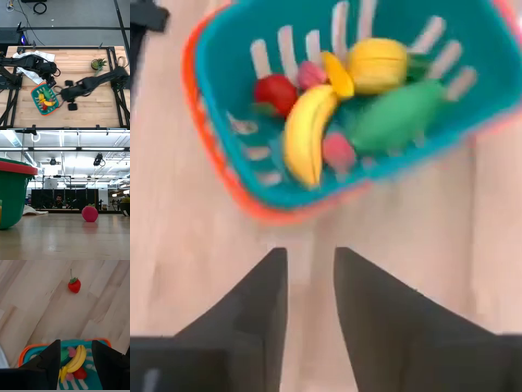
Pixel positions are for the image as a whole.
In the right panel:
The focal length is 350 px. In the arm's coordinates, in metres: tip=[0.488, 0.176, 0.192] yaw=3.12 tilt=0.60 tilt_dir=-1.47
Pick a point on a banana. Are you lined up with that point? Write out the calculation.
Banana: at (307, 128)
Spot straight below the gripper: (312, 273)
Error right in the picture: about -0.002 m
Error up in the picture: about 0.119 m
Picture right, in the arm's axes = (cos(yaw), sin(yaw)) = (cos(3.12), sin(3.12)) = (-1.000, 0.022)
Picture up, in the arm's axes = (-sin(yaw), cos(yaw)) = (-0.022, -1.000)
Move = error right * picture right + error up * picture up = -0.002 * (-1.000, 0.022) + 0.119 * (-0.022, -1.000) = (-0.001, -0.119) m
New position = tip + move = (0.488, 0.176) + (-0.001, -0.119) = (0.487, 0.057) m
Distance to move = sqrt((-0.001)^2 + (-0.119)^2) = 0.119 m
Lined up (within 0.02 m)? 0.119 >= 0.02, so no
